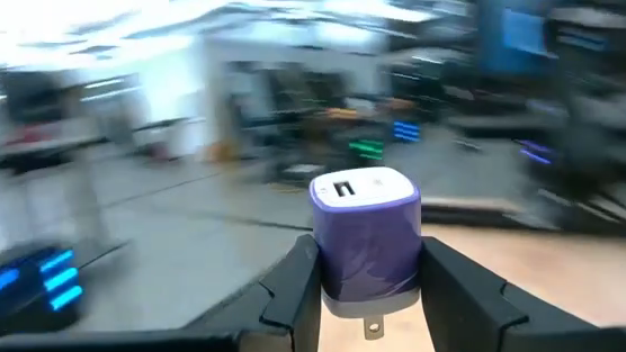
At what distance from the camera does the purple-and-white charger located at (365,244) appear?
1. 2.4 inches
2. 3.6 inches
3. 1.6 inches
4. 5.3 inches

2

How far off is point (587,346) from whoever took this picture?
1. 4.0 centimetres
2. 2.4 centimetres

1

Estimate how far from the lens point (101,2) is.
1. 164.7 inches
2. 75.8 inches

1

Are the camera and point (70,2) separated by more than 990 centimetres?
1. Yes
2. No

2

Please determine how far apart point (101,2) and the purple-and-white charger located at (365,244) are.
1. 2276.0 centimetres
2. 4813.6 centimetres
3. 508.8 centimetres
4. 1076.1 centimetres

3

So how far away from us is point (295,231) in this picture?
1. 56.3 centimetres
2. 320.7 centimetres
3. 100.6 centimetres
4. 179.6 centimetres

2

